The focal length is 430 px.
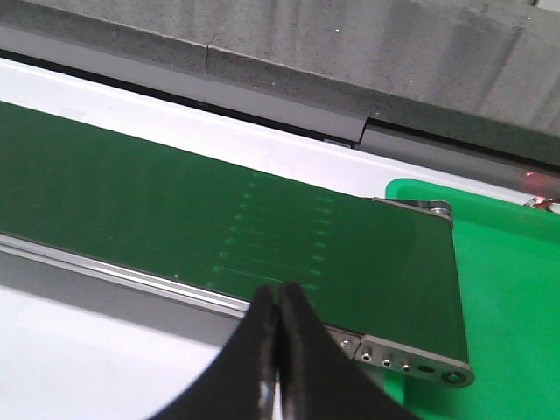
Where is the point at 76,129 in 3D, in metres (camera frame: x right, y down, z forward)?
(-0.191, -0.067, 0.414)

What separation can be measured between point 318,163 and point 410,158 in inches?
5.34

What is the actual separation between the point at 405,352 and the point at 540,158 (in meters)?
0.370

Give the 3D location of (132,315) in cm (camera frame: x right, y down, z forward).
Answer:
(-11.9, 9.5, 35.7)

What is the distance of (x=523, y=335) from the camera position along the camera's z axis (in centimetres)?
40.2

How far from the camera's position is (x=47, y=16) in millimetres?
559

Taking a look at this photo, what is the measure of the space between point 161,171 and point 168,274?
115 millimetres

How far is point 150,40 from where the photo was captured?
54.9 cm

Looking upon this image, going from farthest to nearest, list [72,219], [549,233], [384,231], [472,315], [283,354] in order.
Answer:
[549,233]
[472,315]
[384,231]
[72,219]
[283,354]

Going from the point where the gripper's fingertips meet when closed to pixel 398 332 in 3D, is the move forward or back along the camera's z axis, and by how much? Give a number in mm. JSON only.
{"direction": "forward", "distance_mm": 189}

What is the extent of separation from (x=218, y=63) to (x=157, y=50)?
8.0 centimetres

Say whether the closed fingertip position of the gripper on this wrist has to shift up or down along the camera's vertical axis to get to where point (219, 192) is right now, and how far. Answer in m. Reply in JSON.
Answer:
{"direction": "up", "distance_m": 0.039}

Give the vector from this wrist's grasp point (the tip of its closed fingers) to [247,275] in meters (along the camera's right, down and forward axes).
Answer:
(-0.025, 0.024, 0.206)

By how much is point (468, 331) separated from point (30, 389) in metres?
0.360

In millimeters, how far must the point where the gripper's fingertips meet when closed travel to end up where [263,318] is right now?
26

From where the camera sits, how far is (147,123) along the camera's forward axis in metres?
0.559

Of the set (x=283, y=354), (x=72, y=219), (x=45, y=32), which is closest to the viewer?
(x=283, y=354)

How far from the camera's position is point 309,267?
338 millimetres

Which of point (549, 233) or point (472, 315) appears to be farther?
point (549, 233)

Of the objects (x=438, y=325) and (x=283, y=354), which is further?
(x=438, y=325)

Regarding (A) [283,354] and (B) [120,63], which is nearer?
(A) [283,354]

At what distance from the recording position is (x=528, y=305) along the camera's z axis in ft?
1.415

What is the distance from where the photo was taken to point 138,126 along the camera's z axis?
21.76 inches

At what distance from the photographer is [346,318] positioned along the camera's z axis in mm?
308

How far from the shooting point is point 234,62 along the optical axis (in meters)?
0.544

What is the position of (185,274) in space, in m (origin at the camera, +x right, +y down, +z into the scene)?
(-0.066, 0.054, 0.314)

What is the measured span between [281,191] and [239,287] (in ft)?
0.378
